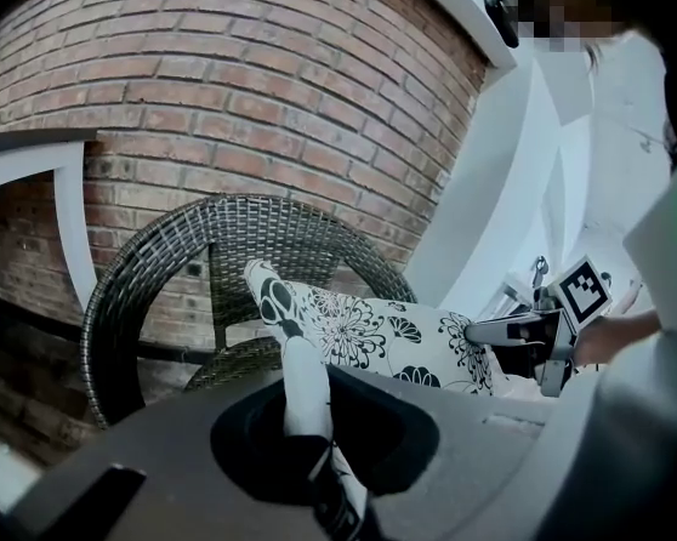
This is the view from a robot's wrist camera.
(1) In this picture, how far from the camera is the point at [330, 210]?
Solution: 469 millimeters
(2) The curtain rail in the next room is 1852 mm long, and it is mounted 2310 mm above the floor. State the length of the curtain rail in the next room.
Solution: The curtain rail is 1852 mm long.
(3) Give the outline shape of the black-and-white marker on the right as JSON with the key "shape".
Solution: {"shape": "square"}
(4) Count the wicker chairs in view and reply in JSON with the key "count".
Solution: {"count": 1}
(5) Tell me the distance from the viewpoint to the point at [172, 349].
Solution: 473 millimeters
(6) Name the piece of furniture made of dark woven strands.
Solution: It is a wicker chair.
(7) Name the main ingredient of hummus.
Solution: Chickpeas
